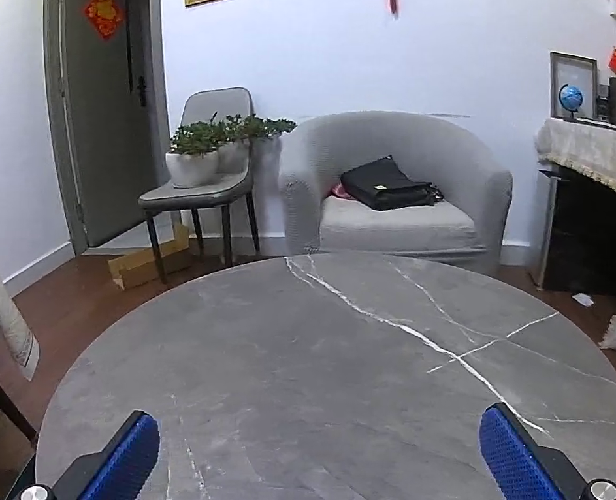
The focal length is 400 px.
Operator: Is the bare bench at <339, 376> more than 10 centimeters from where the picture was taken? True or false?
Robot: True.
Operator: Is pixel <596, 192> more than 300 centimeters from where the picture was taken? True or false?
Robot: False.
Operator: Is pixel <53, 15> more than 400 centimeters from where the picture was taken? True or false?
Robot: False.
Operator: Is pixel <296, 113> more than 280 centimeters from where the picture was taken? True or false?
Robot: False.
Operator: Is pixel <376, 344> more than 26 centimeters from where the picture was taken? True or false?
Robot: True.
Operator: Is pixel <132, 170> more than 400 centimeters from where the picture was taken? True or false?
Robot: False.
